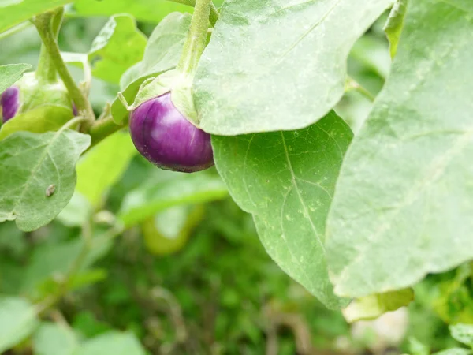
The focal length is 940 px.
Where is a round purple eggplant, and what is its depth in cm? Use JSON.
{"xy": [169, 137], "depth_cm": 49.7}
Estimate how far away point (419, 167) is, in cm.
41.8
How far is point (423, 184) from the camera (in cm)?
41.4
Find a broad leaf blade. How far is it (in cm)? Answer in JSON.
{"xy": [289, 192], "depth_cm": 49.6}
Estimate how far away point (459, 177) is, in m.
0.413
